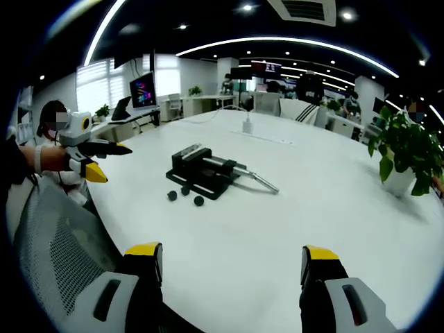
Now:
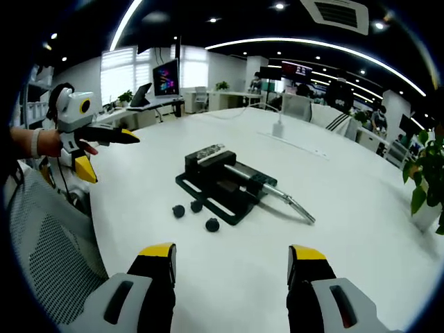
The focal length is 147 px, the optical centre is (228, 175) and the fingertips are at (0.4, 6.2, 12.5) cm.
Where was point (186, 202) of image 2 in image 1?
[177, 188]
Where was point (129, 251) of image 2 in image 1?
[135, 231]
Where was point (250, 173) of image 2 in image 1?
[223, 161]
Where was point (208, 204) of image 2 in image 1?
[194, 188]
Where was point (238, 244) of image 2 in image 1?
[219, 212]
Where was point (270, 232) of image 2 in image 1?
[243, 202]
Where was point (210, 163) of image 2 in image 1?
[192, 158]
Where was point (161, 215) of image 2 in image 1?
[158, 200]
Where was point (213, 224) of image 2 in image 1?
[199, 200]
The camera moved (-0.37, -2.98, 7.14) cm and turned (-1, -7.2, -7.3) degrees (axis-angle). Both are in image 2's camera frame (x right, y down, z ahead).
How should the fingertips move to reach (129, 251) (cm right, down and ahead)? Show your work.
Same point in image 1: (135, 231)
Lens distortion: too large to triangulate
Depth ≈ 14.2 cm
Right of the camera ≈ -13.0 cm
Down from the camera ≈ 9.9 cm
Offset = (right, down, depth) - fingertips = (-13.0, 9.9, 14.2) - (0.4, 6.2, 12.5) = (-13.4, 3.7, 1.7) cm
Between the fingers? no
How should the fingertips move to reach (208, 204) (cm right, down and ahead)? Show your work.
Same point in image 1: (194, 188)
Lens distortion: small
Without the rotation = (194, 188) rotated by (1, 7.2, 7.3) degrees = (212, 182)
Parallax in y = 182 - 204 = -22 px
Pixels from centre = 182 - 175 = 7 px
Depth = (focal length · move down - pixels from centre · move ahead) / parallax = (147 · (-2.98) - 7 · 7.14) / (-22) = (-438.06 - 49.98) / (-22) = -488.04 / (-22) = 22.2 cm
Right of the camera = (x - centre x) · depth / focal length = (208 - 228) · 22.2 / 147 = -3.0 cm
Down from the camera = (y - centre y) · depth / focal length = (204 - 175) · 22.2 / 147 = 4.4 cm
Offset = (right, down, depth) - fingertips = (-3.0, 4.4, 22.2) - (0.4, 6.2, 12.5) = (-3.4, -1.8, 9.7) cm
Between the fingers? no
